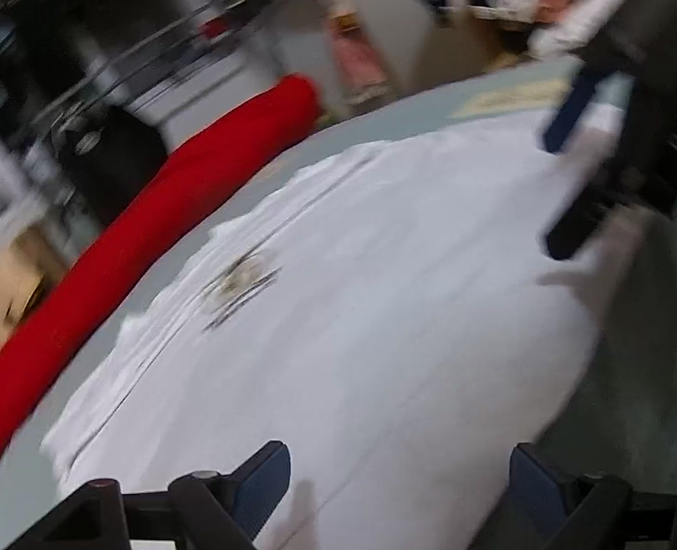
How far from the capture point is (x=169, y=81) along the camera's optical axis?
2.453 metres

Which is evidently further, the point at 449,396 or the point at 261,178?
the point at 261,178

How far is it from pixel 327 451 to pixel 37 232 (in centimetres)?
199.5

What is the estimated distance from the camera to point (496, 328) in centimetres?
19.5

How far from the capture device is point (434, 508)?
0.143 metres

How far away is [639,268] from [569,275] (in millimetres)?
33

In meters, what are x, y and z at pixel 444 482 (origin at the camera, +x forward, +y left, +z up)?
(0.149, -0.036, -0.071)

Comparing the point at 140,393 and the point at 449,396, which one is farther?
the point at 140,393

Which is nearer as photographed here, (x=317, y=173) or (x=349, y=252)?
(x=349, y=252)

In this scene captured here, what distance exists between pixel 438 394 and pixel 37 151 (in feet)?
7.117

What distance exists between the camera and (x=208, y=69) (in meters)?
2.561

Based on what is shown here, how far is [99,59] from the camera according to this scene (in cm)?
227.4

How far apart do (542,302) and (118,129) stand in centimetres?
219.9

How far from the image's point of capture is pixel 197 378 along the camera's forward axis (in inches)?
12.61

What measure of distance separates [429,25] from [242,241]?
1.496 m

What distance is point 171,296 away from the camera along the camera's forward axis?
526 millimetres

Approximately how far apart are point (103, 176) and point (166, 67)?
1.217 m

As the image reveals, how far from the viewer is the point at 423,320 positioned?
0.226 meters

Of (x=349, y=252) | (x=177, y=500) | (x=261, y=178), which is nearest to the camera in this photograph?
(x=177, y=500)

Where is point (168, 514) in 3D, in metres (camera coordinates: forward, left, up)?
(0.092, 0.040, -0.051)

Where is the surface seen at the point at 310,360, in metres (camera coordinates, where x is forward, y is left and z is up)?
(0.253, 0.015, -0.046)

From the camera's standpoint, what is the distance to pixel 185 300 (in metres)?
0.476

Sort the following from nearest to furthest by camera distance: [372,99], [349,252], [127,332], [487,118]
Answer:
[349,252], [487,118], [127,332], [372,99]
